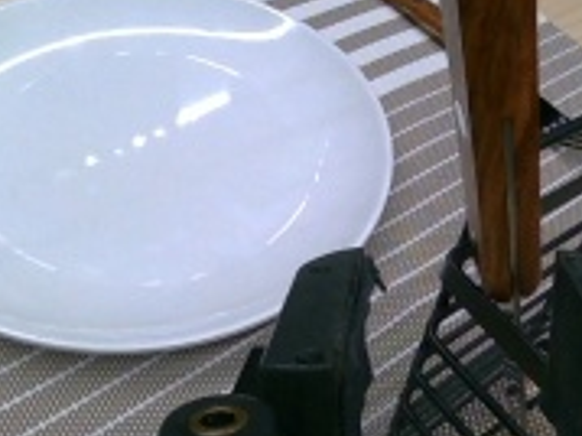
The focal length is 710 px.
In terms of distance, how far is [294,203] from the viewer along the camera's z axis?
0.297 m

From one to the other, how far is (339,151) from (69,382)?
14.2 cm

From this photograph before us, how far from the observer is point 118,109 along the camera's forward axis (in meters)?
0.328

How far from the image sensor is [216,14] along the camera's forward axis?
0.357m

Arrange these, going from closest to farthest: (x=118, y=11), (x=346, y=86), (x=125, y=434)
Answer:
1. (x=125, y=434)
2. (x=346, y=86)
3. (x=118, y=11)

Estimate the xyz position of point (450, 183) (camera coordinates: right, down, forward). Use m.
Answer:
(0.072, -0.016, 0.315)

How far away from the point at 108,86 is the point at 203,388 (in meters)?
0.154

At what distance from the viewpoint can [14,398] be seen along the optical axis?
245 mm

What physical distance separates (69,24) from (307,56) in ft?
0.355

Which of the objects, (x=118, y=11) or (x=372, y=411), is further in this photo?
(x=118, y=11)

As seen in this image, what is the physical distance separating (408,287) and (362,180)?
0.163 ft

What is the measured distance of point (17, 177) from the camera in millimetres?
300

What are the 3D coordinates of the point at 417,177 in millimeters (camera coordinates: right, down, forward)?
(58, -18, 317)

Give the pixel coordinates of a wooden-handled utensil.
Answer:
(489, 66)

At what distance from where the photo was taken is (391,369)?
0.256 meters

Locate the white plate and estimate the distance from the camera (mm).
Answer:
[118, 154], 311 mm

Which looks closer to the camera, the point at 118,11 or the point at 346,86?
the point at 346,86

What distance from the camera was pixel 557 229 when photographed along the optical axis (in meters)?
0.303

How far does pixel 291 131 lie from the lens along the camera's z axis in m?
0.323
